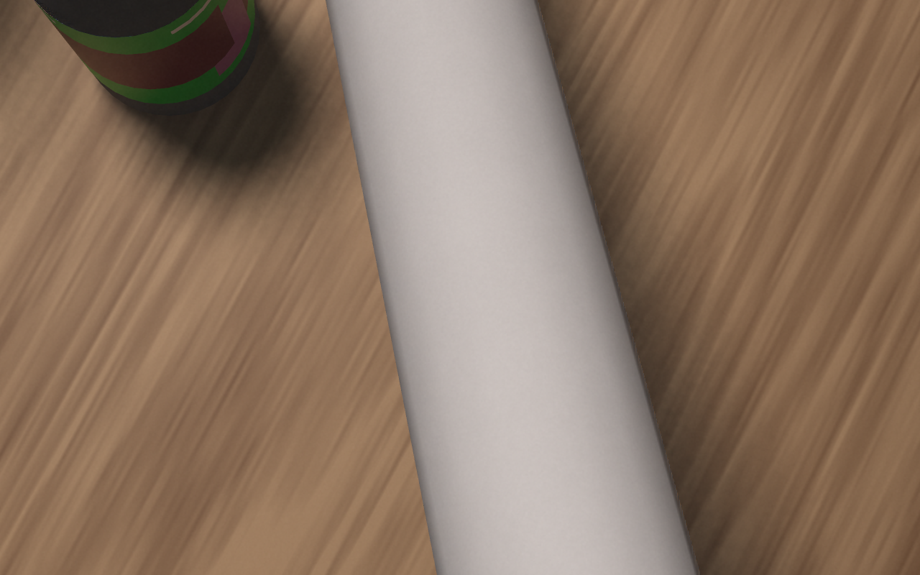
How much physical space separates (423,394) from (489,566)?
36 mm

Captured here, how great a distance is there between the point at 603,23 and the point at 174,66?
0.428ft

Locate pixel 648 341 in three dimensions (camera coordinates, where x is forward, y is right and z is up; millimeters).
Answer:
(489, 54, -16)

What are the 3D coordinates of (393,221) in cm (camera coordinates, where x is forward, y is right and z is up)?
(30.8, -1.2, 1.2)

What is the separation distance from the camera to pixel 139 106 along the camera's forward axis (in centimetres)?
49.0

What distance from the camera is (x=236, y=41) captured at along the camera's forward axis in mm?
466

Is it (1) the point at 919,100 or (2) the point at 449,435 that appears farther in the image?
(1) the point at 919,100

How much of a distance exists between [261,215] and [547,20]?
101mm

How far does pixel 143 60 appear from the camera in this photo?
43.4cm

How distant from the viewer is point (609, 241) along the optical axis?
49.3 cm

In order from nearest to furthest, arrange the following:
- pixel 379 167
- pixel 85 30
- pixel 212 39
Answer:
pixel 379 167 < pixel 85 30 < pixel 212 39

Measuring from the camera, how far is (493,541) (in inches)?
10.57

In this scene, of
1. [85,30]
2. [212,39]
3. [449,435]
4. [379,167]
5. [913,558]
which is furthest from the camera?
[913,558]

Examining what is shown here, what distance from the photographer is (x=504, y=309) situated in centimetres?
28.7

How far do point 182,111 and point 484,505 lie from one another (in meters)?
0.250

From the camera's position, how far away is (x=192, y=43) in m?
0.436

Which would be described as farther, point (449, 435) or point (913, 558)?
point (913, 558)

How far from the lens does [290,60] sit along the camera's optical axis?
0.498 metres

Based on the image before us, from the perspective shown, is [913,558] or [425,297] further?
[913,558]

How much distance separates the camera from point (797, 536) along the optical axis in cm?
48.3

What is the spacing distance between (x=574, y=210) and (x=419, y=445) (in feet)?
0.166

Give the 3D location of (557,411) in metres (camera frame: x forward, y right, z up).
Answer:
(0.276, 0.016, -0.020)

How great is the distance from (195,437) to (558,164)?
0.208m
